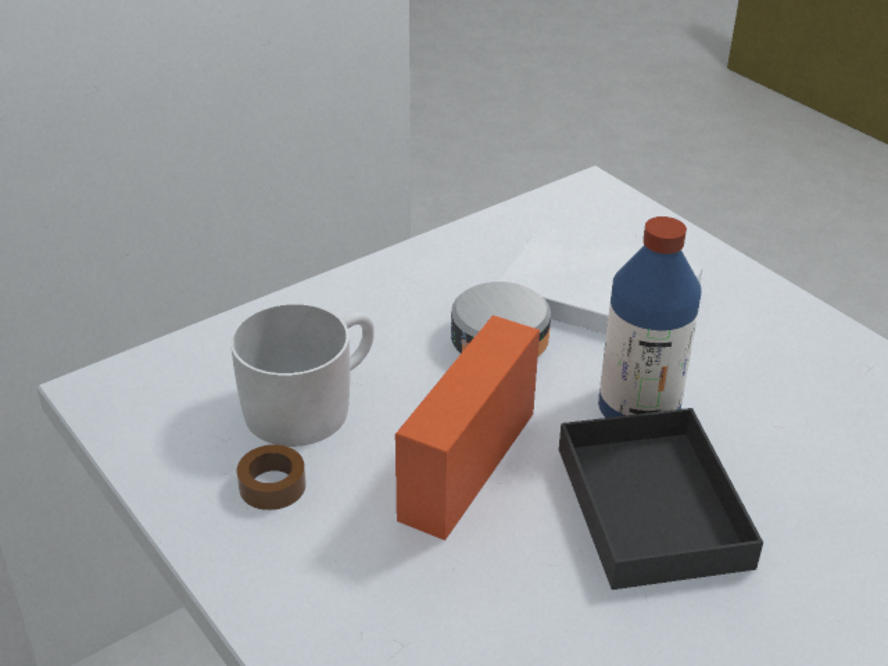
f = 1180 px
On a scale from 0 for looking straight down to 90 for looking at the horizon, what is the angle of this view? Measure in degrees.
52

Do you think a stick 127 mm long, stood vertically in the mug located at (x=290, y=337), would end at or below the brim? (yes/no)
no

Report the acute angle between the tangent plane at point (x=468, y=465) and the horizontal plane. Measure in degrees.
90

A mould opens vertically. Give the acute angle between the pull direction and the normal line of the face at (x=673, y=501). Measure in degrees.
0

